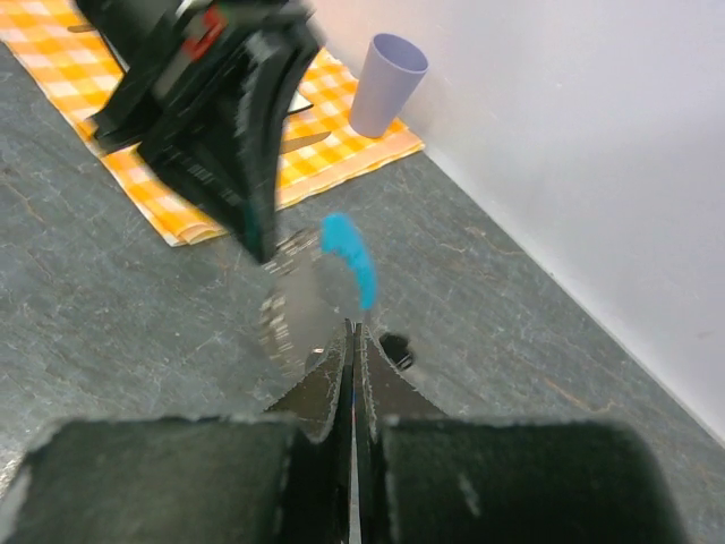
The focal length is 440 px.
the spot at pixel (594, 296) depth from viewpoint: 0.660 m
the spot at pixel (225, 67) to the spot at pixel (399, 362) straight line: 0.355 m
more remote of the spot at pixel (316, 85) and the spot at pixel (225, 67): The spot at pixel (316, 85)
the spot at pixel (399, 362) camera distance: 0.468 m
